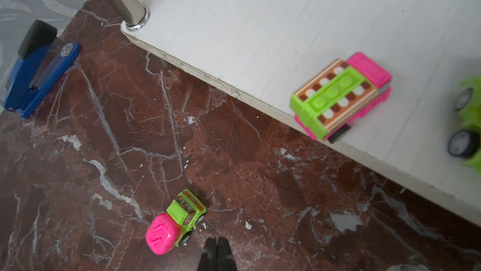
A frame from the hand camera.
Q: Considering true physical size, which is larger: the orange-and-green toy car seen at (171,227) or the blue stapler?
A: the blue stapler
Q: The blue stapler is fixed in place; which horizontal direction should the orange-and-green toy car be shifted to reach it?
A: left
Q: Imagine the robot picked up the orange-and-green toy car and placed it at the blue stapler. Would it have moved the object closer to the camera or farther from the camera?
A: farther
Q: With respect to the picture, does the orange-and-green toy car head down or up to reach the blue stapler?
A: up
